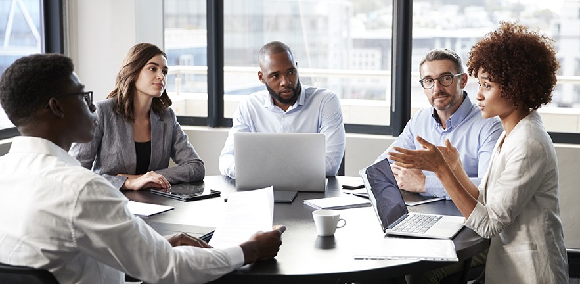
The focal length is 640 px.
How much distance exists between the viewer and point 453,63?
2994 millimetres

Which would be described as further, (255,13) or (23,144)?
(255,13)

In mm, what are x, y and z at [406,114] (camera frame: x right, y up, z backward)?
(826, 194, -4512)

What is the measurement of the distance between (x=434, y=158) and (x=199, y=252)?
0.87m

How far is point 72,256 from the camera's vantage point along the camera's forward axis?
144 centimetres

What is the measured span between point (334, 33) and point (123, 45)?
1.56m

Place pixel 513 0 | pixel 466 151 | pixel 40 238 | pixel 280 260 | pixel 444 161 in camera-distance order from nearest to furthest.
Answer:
pixel 40 238 → pixel 280 260 → pixel 444 161 → pixel 466 151 → pixel 513 0

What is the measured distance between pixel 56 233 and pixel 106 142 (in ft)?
5.15

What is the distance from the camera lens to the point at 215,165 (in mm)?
4750

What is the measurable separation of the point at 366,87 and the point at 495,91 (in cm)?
257

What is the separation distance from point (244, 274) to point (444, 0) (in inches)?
129

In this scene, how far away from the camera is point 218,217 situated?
2.20m

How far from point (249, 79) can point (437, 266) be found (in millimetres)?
3404

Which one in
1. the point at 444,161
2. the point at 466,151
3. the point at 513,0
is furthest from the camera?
the point at 513,0

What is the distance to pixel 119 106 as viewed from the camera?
300cm

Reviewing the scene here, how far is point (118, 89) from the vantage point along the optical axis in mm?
3051

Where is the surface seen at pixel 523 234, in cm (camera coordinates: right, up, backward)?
(74, -29, -202)

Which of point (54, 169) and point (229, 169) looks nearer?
point (54, 169)

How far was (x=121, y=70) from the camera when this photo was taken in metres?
3.12

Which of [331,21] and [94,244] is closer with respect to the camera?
[94,244]

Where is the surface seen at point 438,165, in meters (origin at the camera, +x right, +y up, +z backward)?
(0.48, -0.08, -2.04)

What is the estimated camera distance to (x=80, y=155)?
111 inches

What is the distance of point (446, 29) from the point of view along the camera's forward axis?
444 cm
